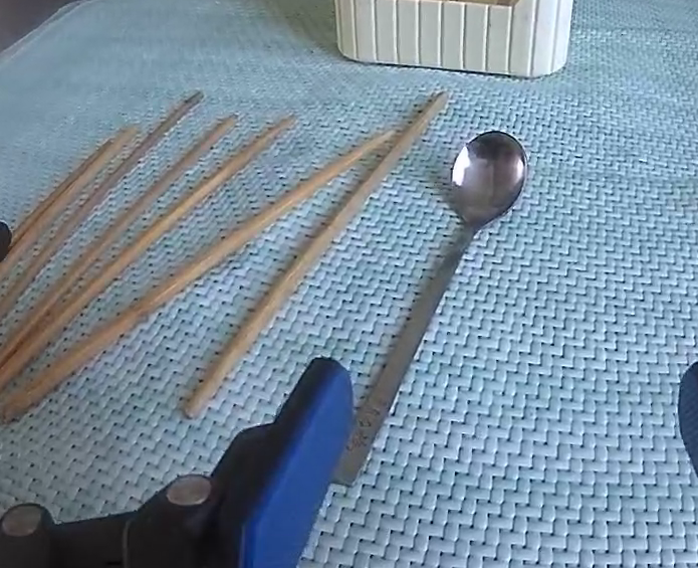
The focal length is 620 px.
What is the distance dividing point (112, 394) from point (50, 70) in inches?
14.36

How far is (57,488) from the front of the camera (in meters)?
0.193

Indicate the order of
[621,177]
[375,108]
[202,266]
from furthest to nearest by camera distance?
[375,108], [621,177], [202,266]

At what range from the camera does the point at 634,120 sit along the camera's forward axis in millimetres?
323

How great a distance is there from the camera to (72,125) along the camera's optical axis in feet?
1.269

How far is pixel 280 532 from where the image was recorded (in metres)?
0.084

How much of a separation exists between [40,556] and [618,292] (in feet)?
0.736

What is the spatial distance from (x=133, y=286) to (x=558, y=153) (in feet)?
0.734

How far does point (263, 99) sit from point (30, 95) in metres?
0.214

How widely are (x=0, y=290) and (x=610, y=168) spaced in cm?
31.8

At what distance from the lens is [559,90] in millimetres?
348

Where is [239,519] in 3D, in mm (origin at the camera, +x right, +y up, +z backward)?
(-16, -31, -78)

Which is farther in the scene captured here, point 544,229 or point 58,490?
point 544,229

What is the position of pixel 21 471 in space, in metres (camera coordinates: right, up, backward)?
(-0.124, -0.070, -0.198)

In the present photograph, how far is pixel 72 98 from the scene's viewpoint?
0.419 metres

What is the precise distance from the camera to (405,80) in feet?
1.206

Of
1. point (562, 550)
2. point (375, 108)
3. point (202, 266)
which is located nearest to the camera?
point (562, 550)

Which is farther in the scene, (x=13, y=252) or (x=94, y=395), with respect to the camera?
(x=13, y=252)

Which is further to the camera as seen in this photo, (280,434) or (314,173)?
(314,173)

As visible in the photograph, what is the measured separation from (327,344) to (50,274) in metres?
0.147

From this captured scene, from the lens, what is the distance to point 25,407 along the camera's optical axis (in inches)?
8.58

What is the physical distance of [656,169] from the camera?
0.954 ft

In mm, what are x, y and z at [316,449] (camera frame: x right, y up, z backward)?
(-6, -28, -101)
